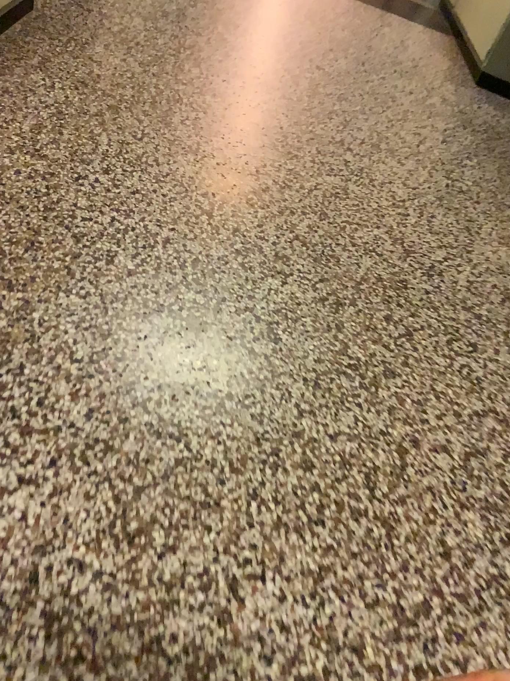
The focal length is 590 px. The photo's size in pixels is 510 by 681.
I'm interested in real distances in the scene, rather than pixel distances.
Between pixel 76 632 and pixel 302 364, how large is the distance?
0.94m

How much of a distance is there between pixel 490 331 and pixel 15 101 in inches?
79.1

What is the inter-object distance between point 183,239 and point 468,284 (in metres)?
1.15

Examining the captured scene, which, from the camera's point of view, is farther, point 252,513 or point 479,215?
point 479,215

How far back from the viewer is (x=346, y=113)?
127 inches

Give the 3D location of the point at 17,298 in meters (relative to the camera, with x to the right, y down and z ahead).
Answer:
(-0.65, -0.12, 1.60)

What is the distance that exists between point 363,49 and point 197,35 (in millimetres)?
1391

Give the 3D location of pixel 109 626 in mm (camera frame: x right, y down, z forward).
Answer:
(-276, 542, 1115)

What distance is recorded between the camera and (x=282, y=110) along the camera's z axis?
3.00 meters

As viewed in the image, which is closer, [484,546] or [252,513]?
[252,513]

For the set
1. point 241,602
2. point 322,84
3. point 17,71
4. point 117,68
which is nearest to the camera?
point 241,602

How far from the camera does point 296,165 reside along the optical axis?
263 centimetres

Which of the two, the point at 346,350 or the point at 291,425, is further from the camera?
the point at 346,350

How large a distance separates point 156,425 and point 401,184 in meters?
1.90

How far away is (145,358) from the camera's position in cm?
159

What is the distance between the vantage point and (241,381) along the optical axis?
1645mm

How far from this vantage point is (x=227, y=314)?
1815mm

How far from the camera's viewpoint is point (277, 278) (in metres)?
2.01

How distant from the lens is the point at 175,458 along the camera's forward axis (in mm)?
1413

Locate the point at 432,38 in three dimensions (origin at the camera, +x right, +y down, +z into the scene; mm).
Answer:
(1484, -2529, 4898)

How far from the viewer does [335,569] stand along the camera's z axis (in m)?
1.34

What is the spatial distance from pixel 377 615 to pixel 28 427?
2.90 feet

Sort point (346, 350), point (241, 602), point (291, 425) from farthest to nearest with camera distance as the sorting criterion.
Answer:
1. point (346, 350)
2. point (291, 425)
3. point (241, 602)
